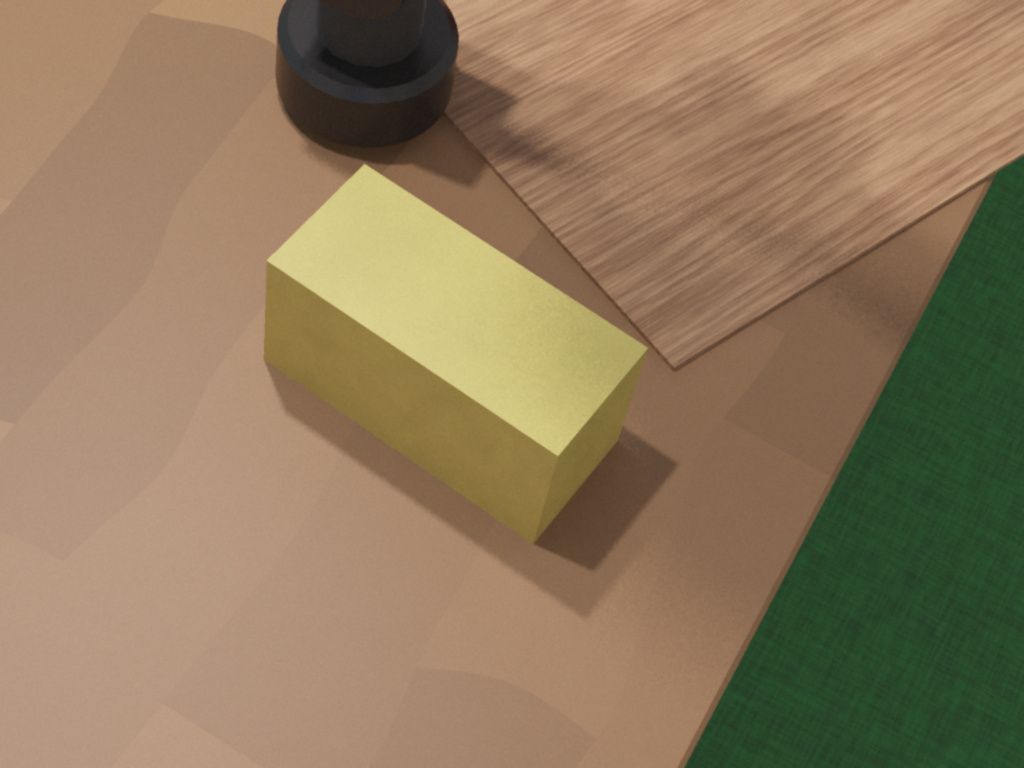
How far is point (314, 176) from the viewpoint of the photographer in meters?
0.791

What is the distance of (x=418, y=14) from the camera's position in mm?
766

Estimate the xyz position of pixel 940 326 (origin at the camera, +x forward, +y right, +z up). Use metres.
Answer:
(1.580, 0.337, 0.045)

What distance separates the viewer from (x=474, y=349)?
0.682 metres

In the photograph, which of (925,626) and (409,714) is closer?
(409,714)

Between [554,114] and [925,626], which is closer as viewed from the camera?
[554,114]

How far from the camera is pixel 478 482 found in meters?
0.709

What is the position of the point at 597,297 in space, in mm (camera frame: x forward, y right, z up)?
(777, 33, 33)

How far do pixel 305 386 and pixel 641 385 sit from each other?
12.6 cm

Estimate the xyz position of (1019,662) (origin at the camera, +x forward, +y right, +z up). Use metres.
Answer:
(1.430, 0.361, -0.198)

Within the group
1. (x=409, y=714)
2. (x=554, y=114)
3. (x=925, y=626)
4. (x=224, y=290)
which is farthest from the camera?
(x=925, y=626)

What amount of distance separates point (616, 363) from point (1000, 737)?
2.669 feet

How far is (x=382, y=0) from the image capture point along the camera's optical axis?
0.725 metres

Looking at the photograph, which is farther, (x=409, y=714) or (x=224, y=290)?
(x=224, y=290)

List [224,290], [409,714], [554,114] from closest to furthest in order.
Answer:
[409,714] < [224,290] < [554,114]

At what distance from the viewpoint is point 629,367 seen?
0.686 m

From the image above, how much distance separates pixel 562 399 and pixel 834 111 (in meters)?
0.234

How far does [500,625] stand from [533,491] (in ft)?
0.161

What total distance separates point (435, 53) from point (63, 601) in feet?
0.845

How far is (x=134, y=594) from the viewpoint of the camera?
68.7cm

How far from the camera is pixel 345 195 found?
2.329 feet

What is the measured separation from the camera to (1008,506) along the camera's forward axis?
149.8 centimetres

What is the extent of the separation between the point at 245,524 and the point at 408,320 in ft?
0.310
